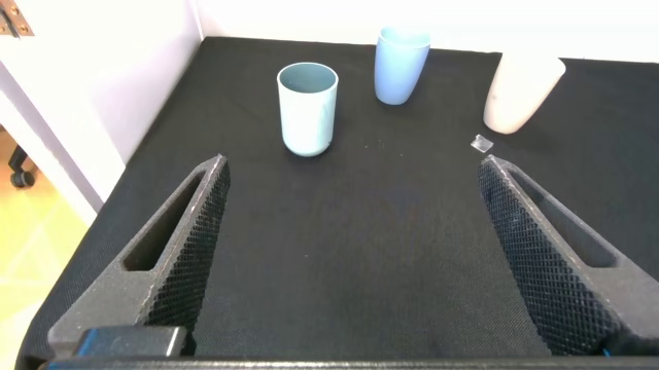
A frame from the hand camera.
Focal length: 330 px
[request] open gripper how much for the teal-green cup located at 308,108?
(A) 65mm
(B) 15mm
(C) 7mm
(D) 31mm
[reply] (A) 65mm
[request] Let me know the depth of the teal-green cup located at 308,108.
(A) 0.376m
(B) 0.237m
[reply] (A) 0.376m
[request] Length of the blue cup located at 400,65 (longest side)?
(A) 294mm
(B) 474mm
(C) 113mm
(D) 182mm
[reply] (C) 113mm
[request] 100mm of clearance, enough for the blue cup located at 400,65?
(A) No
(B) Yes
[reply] (B) Yes
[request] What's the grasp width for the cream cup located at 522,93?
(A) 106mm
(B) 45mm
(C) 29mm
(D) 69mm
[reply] (D) 69mm
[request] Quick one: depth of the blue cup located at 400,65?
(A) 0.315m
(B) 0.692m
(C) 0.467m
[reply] (C) 0.467m
